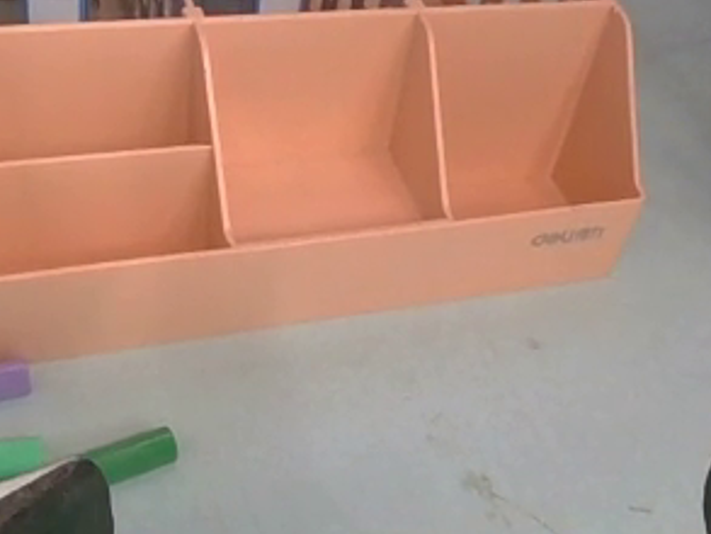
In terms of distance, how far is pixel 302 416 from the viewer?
35.6 centimetres

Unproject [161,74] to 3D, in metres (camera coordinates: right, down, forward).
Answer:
(-0.064, -0.063, 0.357)

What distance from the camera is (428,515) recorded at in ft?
1.10

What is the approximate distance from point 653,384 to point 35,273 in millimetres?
226

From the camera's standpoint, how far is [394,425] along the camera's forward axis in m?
0.36

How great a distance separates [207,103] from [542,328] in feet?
0.50

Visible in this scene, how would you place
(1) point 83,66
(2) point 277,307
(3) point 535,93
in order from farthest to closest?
1. (3) point 535,93
2. (2) point 277,307
3. (1) point 83,66

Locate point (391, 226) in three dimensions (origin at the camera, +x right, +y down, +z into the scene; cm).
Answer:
(1.4, -1.5, 40.0)

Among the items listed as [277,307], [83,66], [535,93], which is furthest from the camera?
[535,93]

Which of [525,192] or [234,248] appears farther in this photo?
[525,192]

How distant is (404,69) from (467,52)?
1.01 inches

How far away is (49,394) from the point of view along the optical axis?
1.143ft

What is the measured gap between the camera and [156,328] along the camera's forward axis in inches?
14.36

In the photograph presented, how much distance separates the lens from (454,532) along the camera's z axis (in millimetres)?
332

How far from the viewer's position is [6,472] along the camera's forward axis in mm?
321

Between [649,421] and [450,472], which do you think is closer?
[450,472]

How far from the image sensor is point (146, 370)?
1.183ft

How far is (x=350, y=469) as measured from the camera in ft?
1.13

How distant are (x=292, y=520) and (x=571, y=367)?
0.13m

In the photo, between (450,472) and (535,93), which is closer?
(450,472)

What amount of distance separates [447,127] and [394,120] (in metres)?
0.03

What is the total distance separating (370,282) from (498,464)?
81 mm

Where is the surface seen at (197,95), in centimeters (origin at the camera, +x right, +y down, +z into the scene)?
(-5.2, -5.6, 35.5)
